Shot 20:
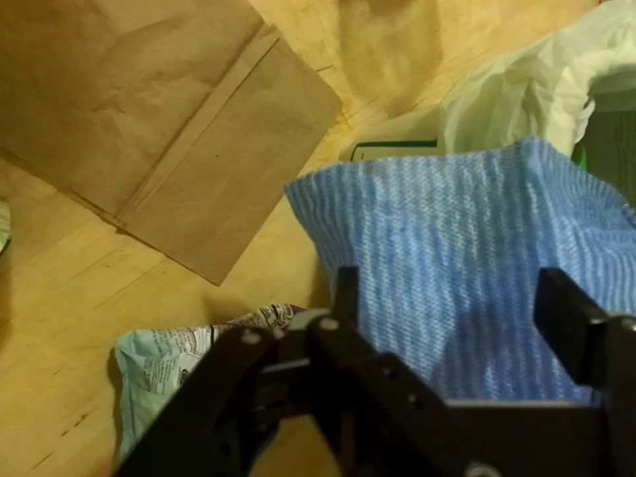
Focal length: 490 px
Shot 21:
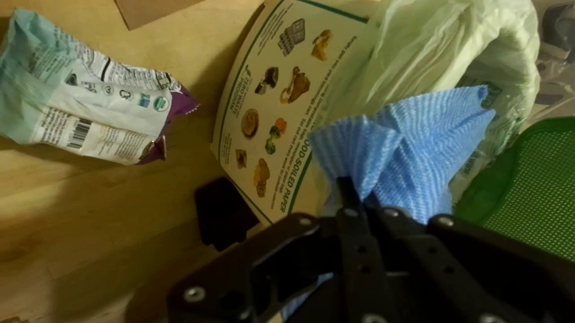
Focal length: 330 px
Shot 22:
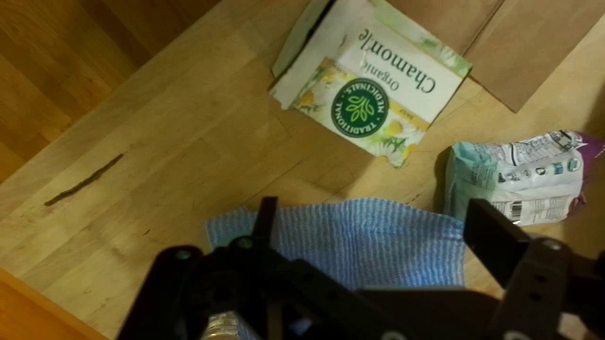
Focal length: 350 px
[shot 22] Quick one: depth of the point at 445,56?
Looks like 179 millimeters.

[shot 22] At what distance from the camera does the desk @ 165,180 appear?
It's about 301 millimeters away.

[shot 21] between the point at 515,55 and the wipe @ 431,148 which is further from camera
I'd go with the point at 515,55.

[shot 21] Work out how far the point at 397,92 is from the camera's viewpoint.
Looks like 205 millimeters.

